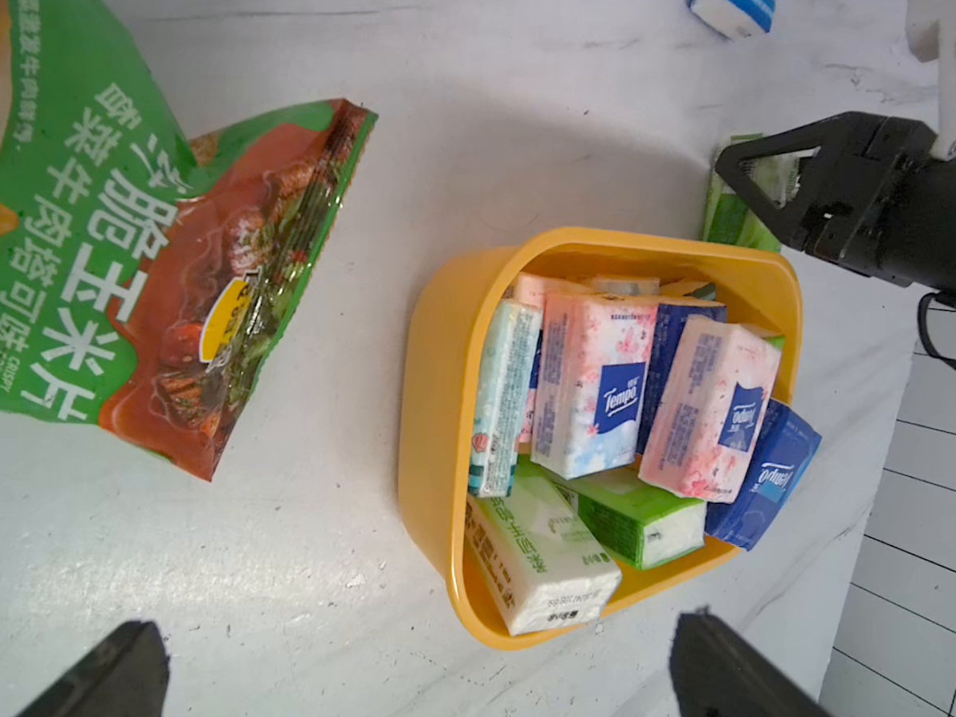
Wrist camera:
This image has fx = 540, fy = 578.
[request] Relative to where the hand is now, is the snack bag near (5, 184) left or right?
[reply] Left
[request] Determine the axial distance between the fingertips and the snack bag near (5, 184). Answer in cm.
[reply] Around 6.3 cm
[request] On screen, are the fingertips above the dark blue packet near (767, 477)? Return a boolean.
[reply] False
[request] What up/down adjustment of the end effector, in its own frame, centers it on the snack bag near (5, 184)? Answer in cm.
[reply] Up by 6.1 cm
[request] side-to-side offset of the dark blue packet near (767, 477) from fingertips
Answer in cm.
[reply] Right by 18.6 cm
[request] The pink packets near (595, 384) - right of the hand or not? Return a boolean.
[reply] True
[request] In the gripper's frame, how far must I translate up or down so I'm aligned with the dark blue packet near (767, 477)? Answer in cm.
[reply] Down by 9.9 cm
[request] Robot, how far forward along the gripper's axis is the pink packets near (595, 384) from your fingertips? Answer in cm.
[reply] Around 13.5 cm
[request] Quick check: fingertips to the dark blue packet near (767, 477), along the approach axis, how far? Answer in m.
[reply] Around 0.154 m
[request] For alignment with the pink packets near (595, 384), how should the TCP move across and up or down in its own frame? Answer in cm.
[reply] Right by 8.1 cm / down by 3.5 cm
